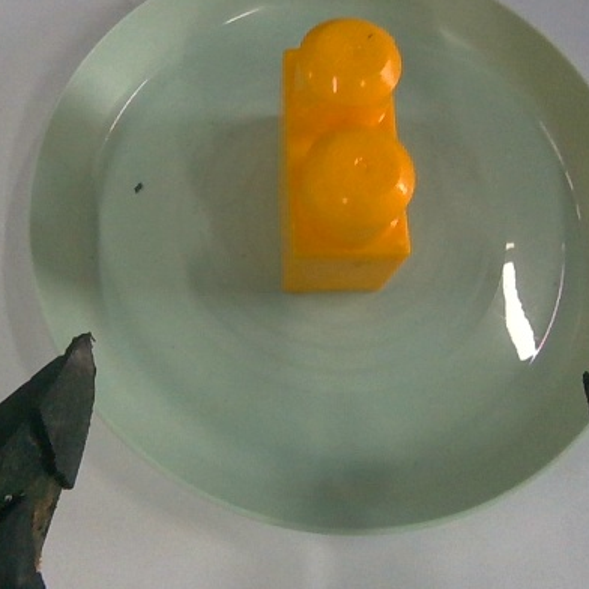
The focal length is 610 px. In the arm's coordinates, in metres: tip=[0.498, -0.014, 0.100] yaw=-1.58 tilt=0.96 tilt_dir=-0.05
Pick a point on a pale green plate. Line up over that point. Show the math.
Pale green plate: pixel (167, 48)
Spot straight below the gripper: (305, 437)
Offset right in the picture ≈ -0.043 m
Offset up in the picture ≈ 0.130 m
Picture right, in the arm's axes = (cos(yaw), sin(yaw)) = (cos(-1.58), sin(-1.58)) = (-0.009, -1.000)
Picture up, in the arm's axes = (-sin(yaw), cos(yaw)) = (1.000, -0.009)
Move = offset right × picture right + offset up × picture up = -0.043 × (-0.009, -1.000) + 0.130 × (1.000, -0.009) = (0.130, 0.042) m
Goal = tip + move = (0.498, -0.014) + (0.130, 0.042) = (0.628, 0.028) m
Distance to move = √(0.130² + 0.042²) = 0.137 m
Already lined up (within 0.02 m)? 0.137 ≥ 0.02, so no
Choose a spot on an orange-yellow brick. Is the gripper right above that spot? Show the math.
Orange-yellow brick: pixel (346, 176)
Spot straight below the gripper: (305, 437)
Offset right in the picture ≈ 0.009 m
Offset up in the picture ≈ 0.052 m
Picture right, in the arm's axes = (cos(yaw), sin(yaw)) = (cos(-1.58), sin(-1.58)) = (-0.009, -1.000)
Picture up, in the arm's axes = (-sin(yaw), cos(yaw)) = (1.000, -0.009)
Move = offset right × picture right + offset up × picture up = 0.009 × (-0.009, -1.000) + 0.052 × (1.000, -0.009) = (0.052, -0.009) m
Goal = tip + move = (0.498, -0.014) + (0.052, -0.009) = (0.550, -0.023) m
Distance to move = √(0.052² + (-0.009)²) = 0.053 m
Lined up (within 0.02 m)? 0.053 ≥ 0.02, so no
